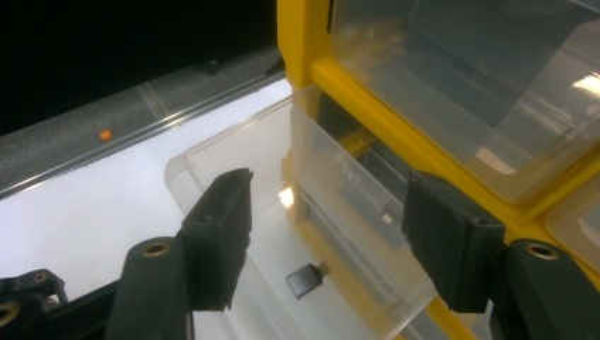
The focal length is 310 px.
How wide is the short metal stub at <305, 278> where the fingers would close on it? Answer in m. The short metal stub at <305, 278> has a width of 0.014 m.
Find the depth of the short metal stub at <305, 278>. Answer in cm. The camera sees the short metal stub at <305, 278> at a depth of 18.5 cm.
